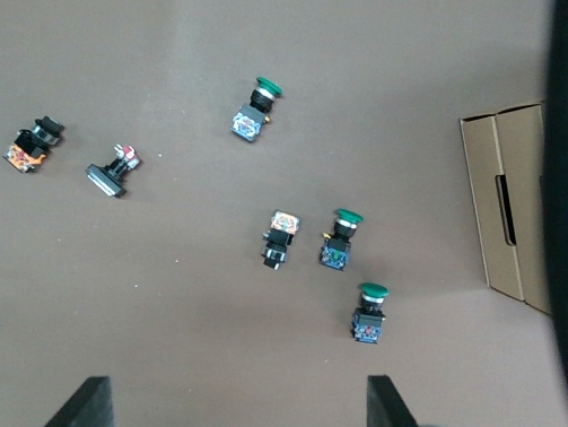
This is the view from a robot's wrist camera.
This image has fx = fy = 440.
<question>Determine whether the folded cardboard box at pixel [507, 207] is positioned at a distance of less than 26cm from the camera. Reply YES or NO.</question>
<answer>NO</answer>
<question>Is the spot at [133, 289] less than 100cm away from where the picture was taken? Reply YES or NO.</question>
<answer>YES</answer>
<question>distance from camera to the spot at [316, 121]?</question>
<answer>Looks like 59.9cm.</answer>
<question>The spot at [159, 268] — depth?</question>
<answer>It's 60.3cm away.</answer>
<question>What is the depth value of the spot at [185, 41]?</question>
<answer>57.9cm, roughly.</answer>
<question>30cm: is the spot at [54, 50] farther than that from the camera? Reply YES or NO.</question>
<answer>YES</answer>
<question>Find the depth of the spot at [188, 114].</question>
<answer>Its depth is about 58.7cm.</answer>
